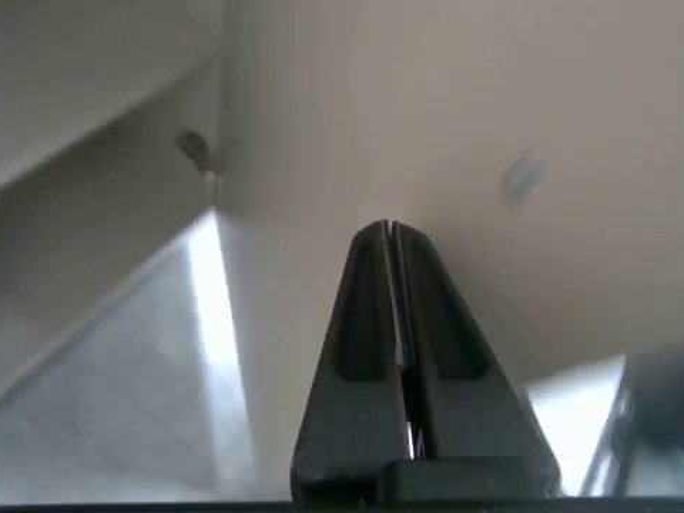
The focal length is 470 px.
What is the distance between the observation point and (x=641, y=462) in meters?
0.352

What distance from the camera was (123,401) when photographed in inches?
25.39

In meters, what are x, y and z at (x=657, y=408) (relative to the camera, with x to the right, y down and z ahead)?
(0.253, 0.122, 0.360)

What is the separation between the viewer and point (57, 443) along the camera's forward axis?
23.59 inches

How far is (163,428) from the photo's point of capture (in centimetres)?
64.9

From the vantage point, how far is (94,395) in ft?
2.087

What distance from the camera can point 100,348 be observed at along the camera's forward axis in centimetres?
66.3

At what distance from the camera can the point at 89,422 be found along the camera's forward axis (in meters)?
0.620

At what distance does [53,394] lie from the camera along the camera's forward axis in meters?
0.620

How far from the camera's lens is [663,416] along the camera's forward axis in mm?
355
